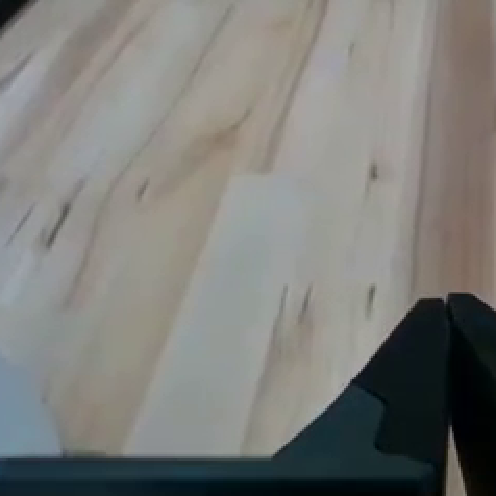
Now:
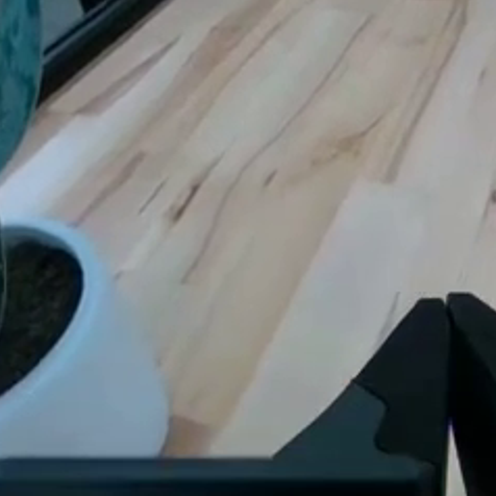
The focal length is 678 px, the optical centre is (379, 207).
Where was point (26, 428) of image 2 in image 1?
out of view
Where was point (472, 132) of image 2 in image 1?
[344, 109]
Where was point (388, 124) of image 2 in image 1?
[260, 112]
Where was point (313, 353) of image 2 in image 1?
[206, 357]
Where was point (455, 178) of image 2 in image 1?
[332, 157]
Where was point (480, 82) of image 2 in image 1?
[348, 57]
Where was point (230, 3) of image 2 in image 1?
[83, 10]
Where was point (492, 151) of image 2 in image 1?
[367, 124]
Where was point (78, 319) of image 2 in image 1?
out of view
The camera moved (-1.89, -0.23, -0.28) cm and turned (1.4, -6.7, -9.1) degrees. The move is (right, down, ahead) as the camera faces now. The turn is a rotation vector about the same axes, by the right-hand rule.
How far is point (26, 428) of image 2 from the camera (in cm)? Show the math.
Match in image 1: out of view, so can't triangulate
Depth by eye ≈ 18.1 cm
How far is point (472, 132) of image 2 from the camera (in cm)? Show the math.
Match in image 1: (344, 109)
Lens distortion: small
With the camera's turn undone = (344, 109) rotated by (-1.4, 6.7, 9.1) degrees = (438, 128)
Disparity in x = 438 − 472 = -34 px
Pixels from centre = 438 − 379 = 59 px
Depth = (focal length × move right − pixels from centre × move ahead) / disparity = (678 × (-1.89) − 59 × (-0.28)) / (-34) = (-1281.42 − (-16.52)) / (-34) = -1264.9 / (-34) = 37.2 cm
